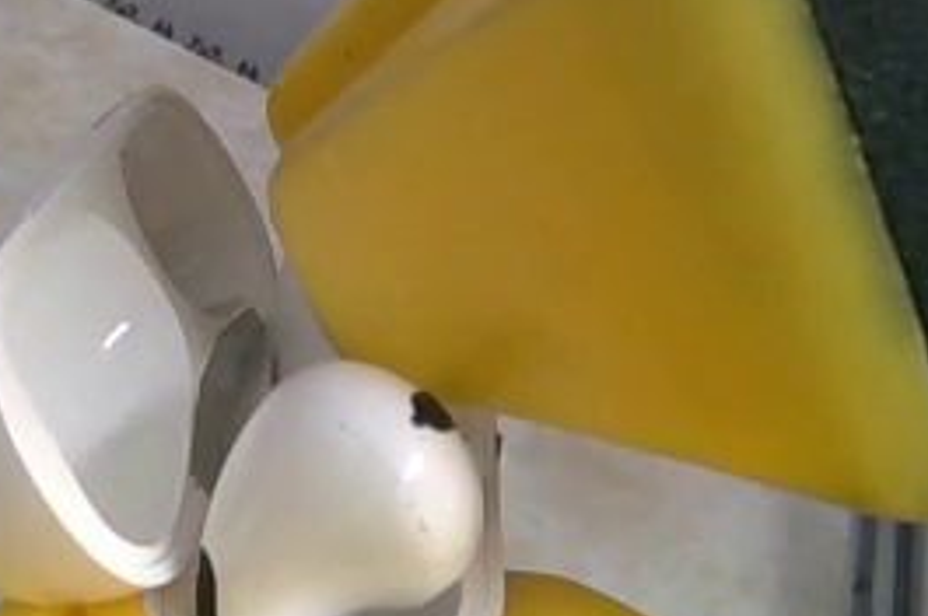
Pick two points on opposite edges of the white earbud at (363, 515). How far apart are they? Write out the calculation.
Actual size ≈ 1.6 cm
Endpoints: (211, 498), (482, 530)
Apparent size = √((482 − 211)² + (530 − 498)²) = 273 px
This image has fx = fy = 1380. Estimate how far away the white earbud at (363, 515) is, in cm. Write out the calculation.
Distance = focal length × actual size ÷ apparent size = 1380 × 1.6 ÷ 273 = 8.1 cm
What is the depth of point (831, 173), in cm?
6.1
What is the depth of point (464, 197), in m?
0.075
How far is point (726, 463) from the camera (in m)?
0.072
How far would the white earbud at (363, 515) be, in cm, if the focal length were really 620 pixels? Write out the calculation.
Distance = focal length × actual size ÷ apparent size = 620 × 1.6 ÷ 273 = 3.6 cm
